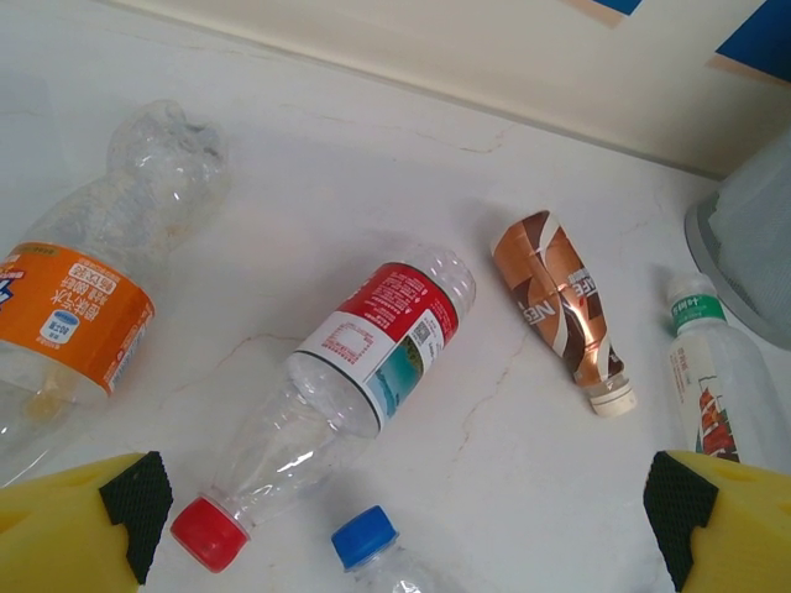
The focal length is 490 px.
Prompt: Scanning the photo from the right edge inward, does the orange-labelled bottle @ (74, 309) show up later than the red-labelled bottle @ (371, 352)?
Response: Yes.

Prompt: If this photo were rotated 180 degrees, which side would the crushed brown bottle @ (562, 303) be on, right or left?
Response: Left.

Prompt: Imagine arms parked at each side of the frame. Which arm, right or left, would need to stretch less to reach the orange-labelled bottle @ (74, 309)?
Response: Left.

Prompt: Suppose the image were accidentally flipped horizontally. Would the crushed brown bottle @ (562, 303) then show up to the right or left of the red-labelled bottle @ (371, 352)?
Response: Left.

